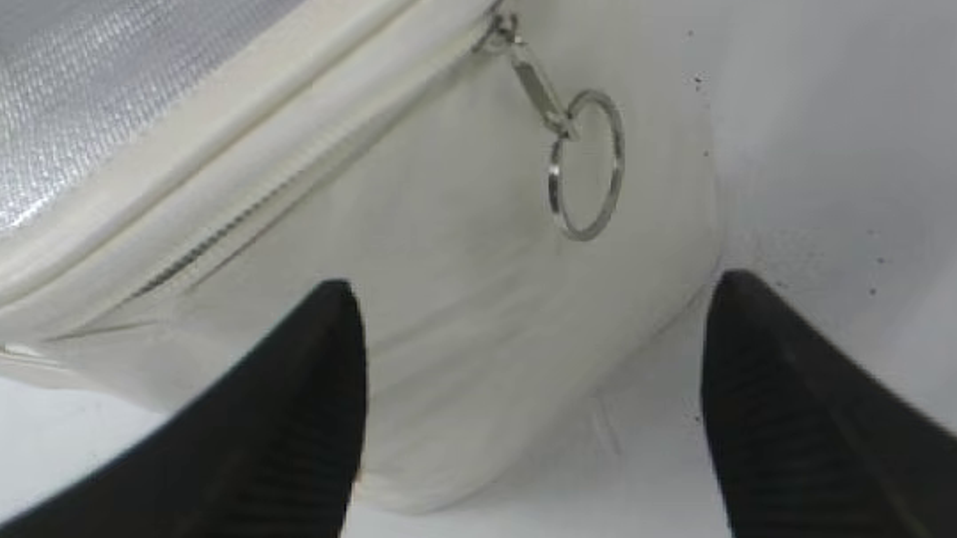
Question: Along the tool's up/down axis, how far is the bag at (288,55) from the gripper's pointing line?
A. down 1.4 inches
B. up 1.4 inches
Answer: B

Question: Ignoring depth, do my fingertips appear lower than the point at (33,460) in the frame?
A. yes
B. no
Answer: B

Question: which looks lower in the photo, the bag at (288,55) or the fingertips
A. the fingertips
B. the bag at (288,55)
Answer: A

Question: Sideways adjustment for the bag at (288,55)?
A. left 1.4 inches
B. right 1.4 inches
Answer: A

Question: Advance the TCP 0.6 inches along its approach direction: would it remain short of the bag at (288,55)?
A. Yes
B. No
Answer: A

